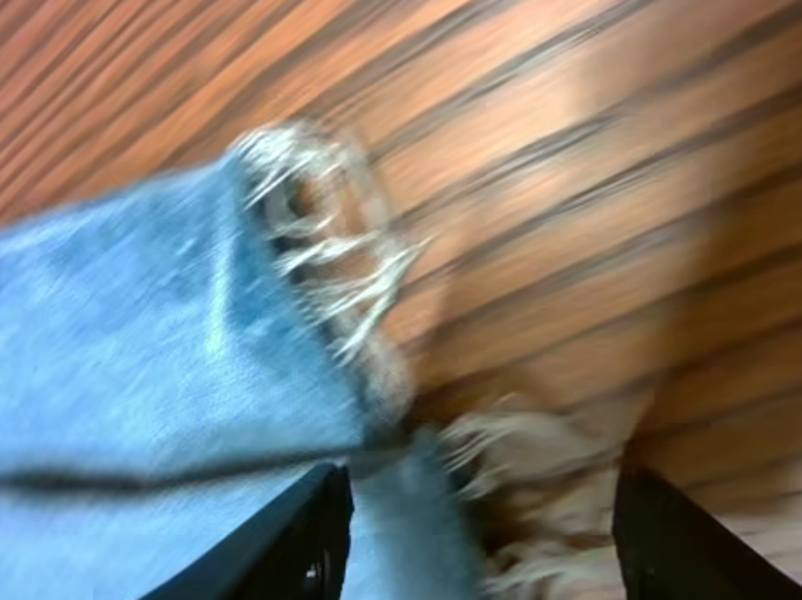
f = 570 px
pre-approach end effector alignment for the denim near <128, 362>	78 millimetres to the left; 4 millimetres up
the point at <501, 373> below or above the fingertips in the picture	above
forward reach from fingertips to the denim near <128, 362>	34 millimetres
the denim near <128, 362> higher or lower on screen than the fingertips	higher
